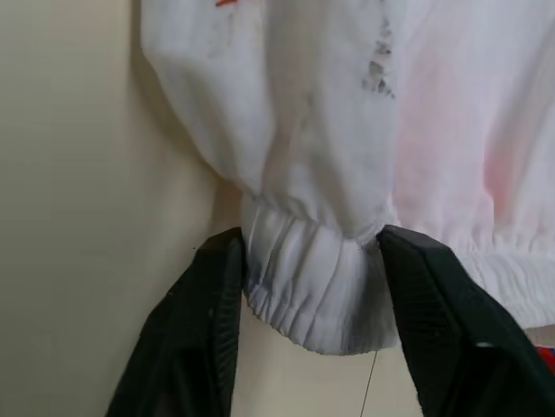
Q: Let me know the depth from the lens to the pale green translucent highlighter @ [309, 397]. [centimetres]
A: not found
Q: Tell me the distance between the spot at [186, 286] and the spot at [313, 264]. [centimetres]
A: 3.0
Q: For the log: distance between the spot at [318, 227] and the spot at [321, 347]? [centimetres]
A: 2.9
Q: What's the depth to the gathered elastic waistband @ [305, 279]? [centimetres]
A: 8.3
